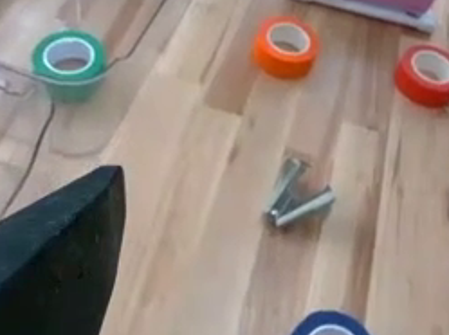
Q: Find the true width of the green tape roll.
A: about 6.0 cm
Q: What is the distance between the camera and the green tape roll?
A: about 52.4 cm
